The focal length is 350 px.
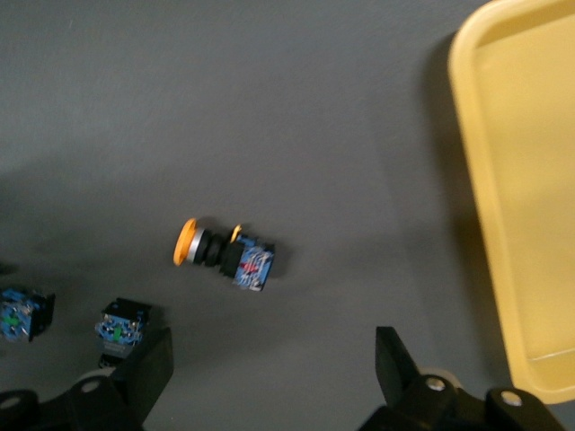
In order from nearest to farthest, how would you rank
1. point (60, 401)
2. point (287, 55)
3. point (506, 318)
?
point (60, 401)
point (287, 55)
point (506, 318)

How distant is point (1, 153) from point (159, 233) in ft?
0.465

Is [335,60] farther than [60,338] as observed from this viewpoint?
No

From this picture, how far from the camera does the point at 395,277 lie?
30.9cm

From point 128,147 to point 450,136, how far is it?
0.261 meters

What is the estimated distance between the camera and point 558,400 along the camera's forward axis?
30.6 cm

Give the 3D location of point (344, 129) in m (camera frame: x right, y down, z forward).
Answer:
(0.043, -0.069, 0.277)

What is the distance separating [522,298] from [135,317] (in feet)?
1.129

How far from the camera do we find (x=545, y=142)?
0.276 m

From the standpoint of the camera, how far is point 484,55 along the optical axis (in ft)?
0.849

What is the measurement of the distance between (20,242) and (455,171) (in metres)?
0.379

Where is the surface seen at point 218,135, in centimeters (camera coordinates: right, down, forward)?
(-5.7, -6.6, 27.9)

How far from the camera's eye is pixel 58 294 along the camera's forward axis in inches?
12.41

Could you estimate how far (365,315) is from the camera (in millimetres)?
319

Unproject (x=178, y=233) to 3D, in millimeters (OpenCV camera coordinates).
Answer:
(-97, 15, 300)

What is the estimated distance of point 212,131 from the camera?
0.913ft

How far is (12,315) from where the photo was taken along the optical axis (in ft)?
0.952

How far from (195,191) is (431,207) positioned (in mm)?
199

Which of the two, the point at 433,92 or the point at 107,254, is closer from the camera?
the point at 433,92

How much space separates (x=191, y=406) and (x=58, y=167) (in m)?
0.256

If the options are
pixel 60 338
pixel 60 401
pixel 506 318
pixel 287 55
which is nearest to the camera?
pixel 60 401

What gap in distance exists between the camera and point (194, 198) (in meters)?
0.292

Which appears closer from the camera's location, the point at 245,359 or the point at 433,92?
the point at 433,92
